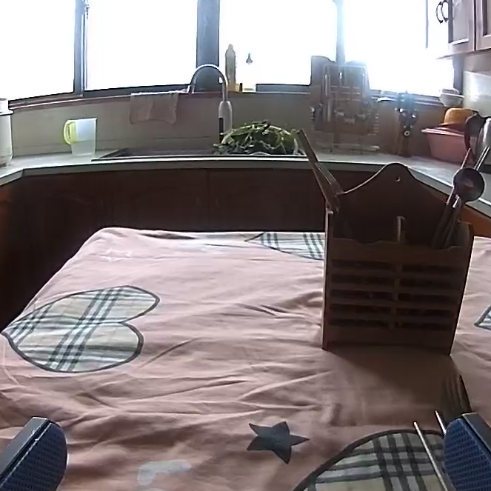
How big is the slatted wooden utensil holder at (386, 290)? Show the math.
Physical size ≈ 19.0 cm
Edge pixels: (395, 345), (401, 165)
Apparent size = √((401 − 395)² + (345 − 165)²) = 180 px
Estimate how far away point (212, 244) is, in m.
0.792
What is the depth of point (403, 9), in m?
1.969
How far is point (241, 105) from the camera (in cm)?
197.4
